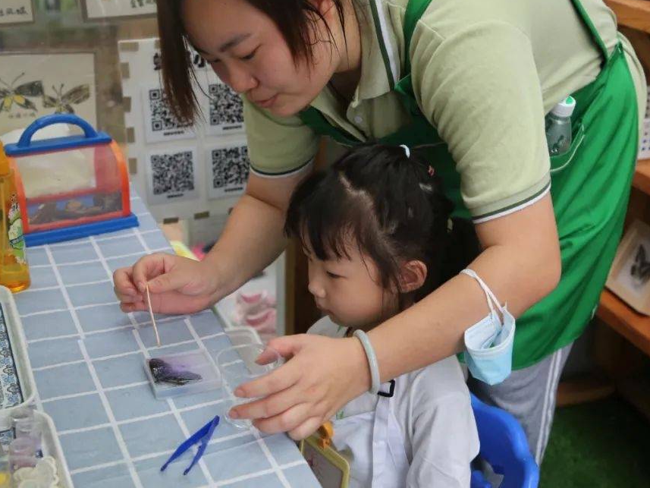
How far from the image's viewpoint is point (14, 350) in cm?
111

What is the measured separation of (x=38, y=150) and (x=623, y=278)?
4.48 ft

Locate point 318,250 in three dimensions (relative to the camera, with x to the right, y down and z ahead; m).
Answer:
(-0.01, 0.01, 1.14)

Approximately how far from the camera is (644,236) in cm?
206

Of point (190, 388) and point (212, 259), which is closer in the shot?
point (190, 388)

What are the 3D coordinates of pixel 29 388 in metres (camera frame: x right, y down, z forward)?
(-0.36, 0.18, 1.03)

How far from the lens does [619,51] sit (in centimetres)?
124

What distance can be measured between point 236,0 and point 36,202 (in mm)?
716

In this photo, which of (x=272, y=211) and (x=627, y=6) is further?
(x=627, y=6)

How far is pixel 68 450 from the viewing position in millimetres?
955

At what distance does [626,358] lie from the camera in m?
2.36

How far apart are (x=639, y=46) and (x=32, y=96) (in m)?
1.42

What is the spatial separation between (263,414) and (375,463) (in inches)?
10.6

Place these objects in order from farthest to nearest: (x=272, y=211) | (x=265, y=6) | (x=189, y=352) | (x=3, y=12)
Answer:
1. (x=3, y=12)
2. (x=272, y=211)
3. (x=189, y=352)
4. (x=265, y=6)

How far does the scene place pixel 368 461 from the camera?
1139 mm

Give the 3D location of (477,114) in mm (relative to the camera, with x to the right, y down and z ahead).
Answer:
(169, -143, 928)

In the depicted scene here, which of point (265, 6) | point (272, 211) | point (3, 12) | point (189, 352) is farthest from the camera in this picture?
point (3, 12)

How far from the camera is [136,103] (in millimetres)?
1846

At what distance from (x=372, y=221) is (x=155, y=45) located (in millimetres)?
893

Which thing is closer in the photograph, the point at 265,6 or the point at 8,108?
the point at 265,6

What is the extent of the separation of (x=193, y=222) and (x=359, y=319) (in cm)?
110

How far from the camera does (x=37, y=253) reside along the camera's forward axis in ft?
4.69

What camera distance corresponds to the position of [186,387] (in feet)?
3.49
